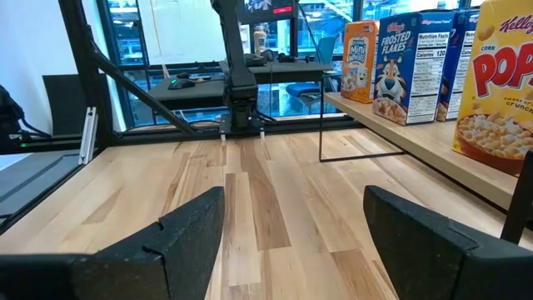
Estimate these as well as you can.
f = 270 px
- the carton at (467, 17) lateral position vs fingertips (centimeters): 20 right
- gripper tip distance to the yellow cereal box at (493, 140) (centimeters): 19
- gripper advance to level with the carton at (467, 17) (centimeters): 22
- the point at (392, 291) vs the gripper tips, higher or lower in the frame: lower
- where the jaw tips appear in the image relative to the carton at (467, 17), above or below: below
